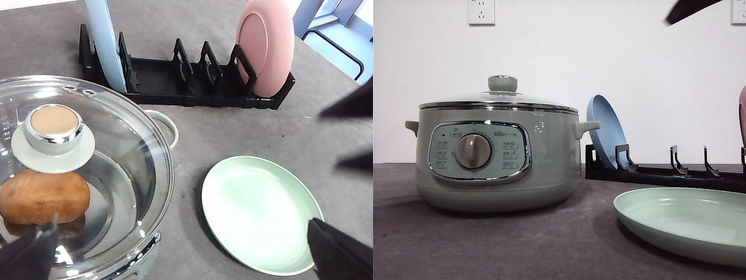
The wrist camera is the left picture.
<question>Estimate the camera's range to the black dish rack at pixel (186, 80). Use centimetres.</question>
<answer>65.7 cm</answer>
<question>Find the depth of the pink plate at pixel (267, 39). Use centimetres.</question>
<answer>61.0 cm</answer>
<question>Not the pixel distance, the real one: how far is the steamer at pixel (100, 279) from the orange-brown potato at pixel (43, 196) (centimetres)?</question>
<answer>11.4 cm</answer>
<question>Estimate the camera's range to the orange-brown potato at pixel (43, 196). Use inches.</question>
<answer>13.9 in</answer>
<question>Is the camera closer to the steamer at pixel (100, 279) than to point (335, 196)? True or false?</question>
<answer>true</answer>
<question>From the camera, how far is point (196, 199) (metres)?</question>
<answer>0.528 m</answer>
